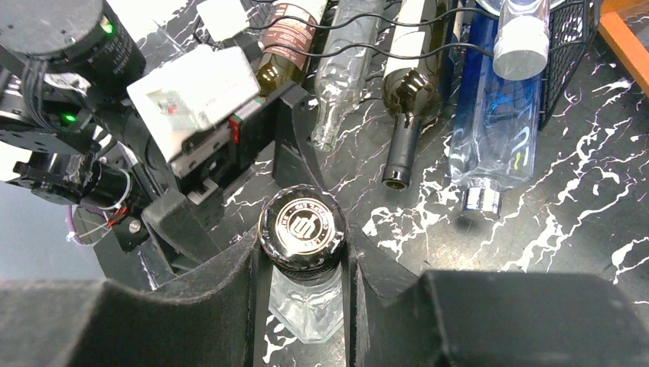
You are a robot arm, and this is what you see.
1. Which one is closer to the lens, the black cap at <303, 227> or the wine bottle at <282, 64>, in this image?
The black cap.
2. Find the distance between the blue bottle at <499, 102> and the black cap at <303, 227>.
0.272 m.
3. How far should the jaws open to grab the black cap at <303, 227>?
0.027 m.
